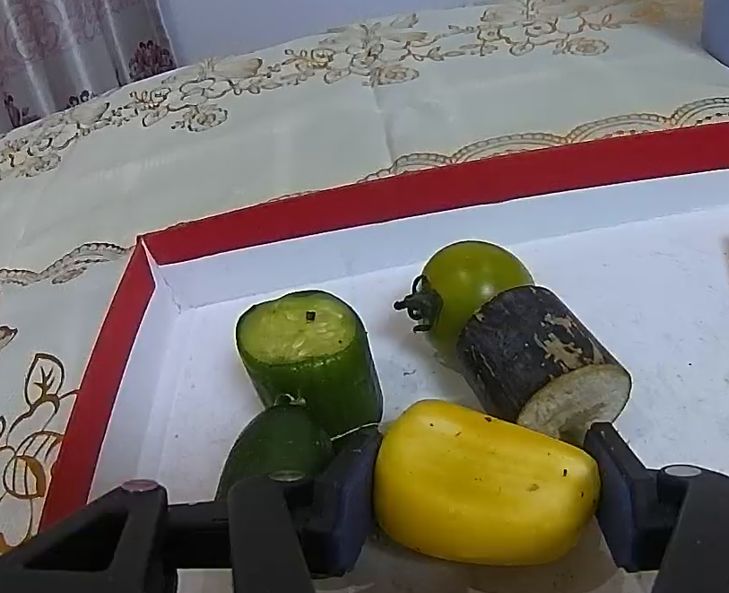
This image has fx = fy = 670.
### quick q: the spot at pixel 21,279 farther from cam than the spot at pixel 91,539?
A) Yes
B) No
A) Yes

### Looking at this photo, what's the depth of the spot at pixel 266,495?
A) 208 mm
B) 99 mm
B) 99 mm

### depth from camera for the spot at pixel 193,414
A) 119 mm
B) 210 mm
C) 68 mm
D) 39 mm
B) 210 mm

